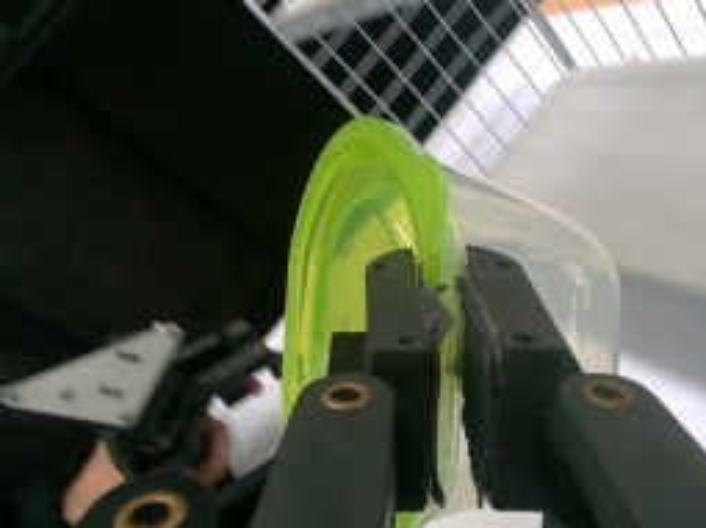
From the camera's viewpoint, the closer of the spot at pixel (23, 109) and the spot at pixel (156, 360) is the spot at pixel (156, 360).
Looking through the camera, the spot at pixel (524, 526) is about twenty-eight centimetres away.
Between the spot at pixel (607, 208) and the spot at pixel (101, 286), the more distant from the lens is the spot at pixel (101, 286).
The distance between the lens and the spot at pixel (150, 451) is thirty-six centimetres.
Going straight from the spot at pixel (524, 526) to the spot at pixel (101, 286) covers one hundred twelve centimetres.
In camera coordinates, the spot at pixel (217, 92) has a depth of one hundred twenty-two centimetres.
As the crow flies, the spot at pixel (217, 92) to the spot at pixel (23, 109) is thirty-four centimetres.
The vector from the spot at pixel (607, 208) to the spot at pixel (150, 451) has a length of thirty centimetres.
